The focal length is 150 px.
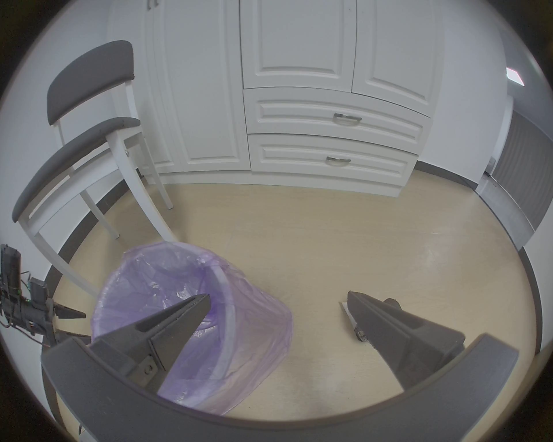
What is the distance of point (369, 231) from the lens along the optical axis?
0.53m

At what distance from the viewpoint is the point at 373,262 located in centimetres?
43.2

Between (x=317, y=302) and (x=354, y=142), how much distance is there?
604 millimetres

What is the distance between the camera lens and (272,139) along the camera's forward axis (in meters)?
0.58

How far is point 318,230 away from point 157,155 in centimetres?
93.7

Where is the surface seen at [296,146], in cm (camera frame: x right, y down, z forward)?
(8.6, -31.7, 58.9)

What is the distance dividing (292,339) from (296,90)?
75.7cm

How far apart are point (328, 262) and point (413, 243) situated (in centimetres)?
40.2

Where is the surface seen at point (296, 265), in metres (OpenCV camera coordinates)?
(0.062, 0.134, 0.439)

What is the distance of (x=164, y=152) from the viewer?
2.153 ft

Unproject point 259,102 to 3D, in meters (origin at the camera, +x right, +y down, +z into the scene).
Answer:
(-0.061, -0.451, 0.471)

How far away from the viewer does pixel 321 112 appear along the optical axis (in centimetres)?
46.9

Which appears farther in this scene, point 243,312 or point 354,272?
point 354,272

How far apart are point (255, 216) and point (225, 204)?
16.8cm

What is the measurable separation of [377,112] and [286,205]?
535 mm

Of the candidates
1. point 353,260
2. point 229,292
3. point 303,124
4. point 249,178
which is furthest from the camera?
point 249,178

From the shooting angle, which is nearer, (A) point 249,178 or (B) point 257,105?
(B) point 257,105

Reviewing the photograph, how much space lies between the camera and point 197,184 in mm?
800

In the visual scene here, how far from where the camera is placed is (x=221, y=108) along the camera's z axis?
0.50 meters

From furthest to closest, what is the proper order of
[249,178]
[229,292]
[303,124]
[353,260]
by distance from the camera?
[249,178], [303,124], [353,260], [229,292]

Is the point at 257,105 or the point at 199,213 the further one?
the point at 199,213

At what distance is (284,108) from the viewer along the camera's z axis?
47.9 centimetres

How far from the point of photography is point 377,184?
65.2cm
